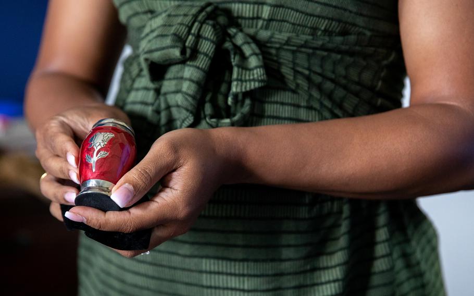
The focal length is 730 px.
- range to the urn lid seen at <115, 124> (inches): 22.1
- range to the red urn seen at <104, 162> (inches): 21.0
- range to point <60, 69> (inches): 29.9
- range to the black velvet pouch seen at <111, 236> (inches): 20.6
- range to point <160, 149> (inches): 20.1
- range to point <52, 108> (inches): 27.2
